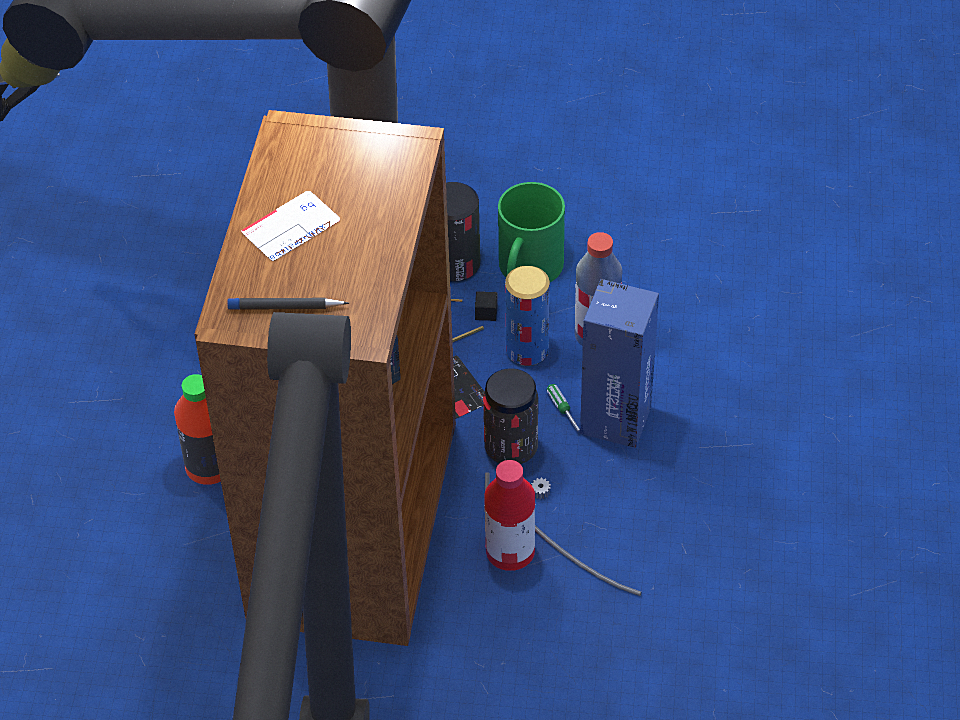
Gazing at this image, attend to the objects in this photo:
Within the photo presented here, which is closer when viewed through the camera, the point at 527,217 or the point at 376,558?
the point at 376,558

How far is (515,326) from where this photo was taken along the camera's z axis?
2.706 meters

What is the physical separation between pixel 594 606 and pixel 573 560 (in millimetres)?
64

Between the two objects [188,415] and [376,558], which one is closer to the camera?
[376,558]

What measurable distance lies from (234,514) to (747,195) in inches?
36.34

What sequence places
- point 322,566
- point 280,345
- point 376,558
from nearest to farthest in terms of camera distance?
point 280,345 < point 322,566 < point 376,558

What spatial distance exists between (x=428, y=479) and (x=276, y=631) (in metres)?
0.778

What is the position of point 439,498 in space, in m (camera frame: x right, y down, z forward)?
(-0.048, 0.163, 2.637)

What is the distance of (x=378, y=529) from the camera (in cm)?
233.9

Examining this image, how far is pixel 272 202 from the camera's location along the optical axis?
2.256 meters

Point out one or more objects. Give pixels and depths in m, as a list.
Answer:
- block [486, 306]: 2.791 m
- mug [531, 228]: 2.879 m

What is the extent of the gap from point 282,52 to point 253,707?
1470mm

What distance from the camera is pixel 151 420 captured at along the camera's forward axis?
8.919 ft

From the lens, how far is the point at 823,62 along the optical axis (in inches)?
121.97

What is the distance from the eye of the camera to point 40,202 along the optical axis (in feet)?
9.689

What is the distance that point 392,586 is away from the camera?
241.9 cm

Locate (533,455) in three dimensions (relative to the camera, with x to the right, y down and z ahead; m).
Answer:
(0.064, 0.114, 2.667)

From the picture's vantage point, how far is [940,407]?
2711mm
